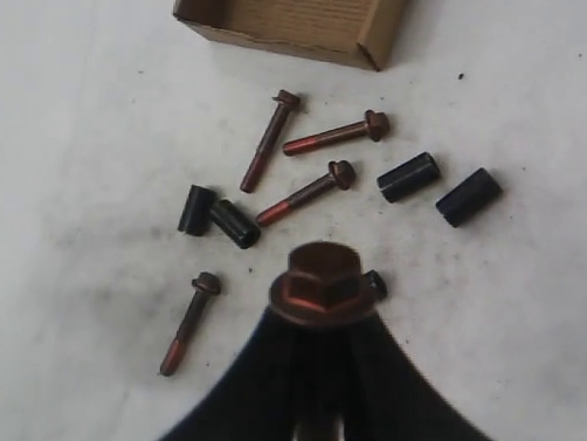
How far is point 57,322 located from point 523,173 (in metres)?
0.356

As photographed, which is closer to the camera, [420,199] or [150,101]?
[420,199]

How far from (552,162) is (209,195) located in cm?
21.9

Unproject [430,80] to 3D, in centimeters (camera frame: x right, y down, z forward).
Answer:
(8.3, -8.5, 34.1)

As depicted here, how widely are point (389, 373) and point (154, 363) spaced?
0.346 m

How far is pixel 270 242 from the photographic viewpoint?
0.379 metres

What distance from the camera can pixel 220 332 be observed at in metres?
0.388

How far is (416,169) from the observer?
0.321 meters

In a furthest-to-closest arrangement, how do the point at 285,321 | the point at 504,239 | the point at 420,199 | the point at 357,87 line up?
the point at 357,87 → the point at 420,199 → the point at 504,239 → the point at 285,321

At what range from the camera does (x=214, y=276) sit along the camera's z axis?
1.286 ft

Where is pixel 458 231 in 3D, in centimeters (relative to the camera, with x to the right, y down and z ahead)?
(9.3, 0.6, 32.1)

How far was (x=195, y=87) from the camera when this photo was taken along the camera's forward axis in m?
0.430

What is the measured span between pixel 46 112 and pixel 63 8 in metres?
0.096

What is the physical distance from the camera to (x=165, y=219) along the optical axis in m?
0.426

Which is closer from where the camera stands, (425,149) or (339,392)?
(339,392)

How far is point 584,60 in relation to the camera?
0.988 feet

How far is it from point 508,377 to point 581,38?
0.610 feet

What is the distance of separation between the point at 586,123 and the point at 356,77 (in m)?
0.140

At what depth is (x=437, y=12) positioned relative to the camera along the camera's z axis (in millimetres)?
345

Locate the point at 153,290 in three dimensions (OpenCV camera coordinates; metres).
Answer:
(-0.099, 0.049, 0.420)

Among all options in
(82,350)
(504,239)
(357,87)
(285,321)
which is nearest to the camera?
(285,321)

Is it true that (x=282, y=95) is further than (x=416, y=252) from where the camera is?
Yes

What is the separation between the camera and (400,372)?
9.1cm
